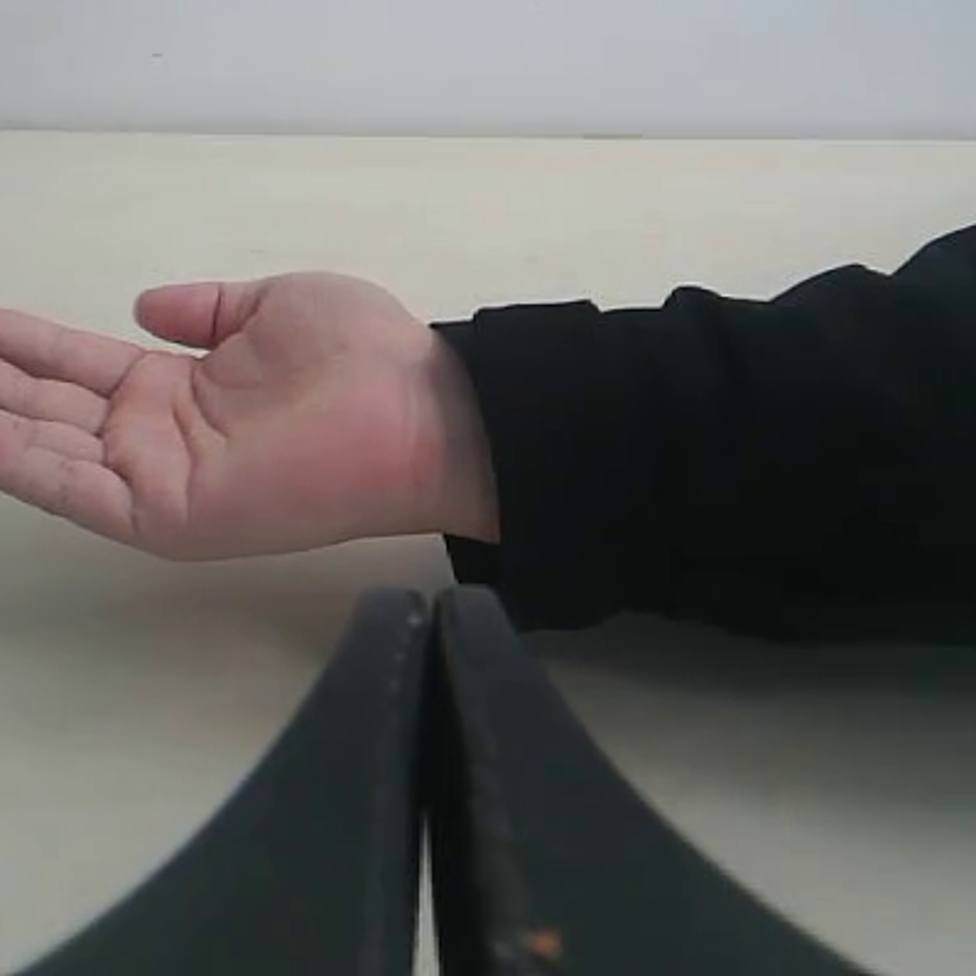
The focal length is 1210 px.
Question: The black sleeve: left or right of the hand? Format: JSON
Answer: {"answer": "right"}

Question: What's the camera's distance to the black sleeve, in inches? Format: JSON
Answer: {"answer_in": 11.2}

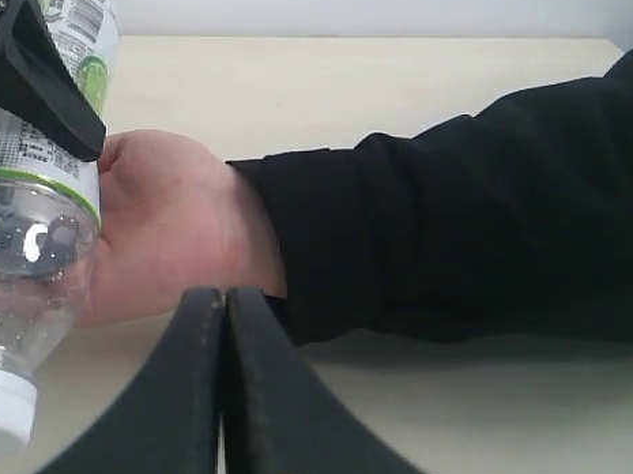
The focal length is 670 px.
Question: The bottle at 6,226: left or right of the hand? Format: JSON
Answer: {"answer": "left"}

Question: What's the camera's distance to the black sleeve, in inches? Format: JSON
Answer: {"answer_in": 11.1}

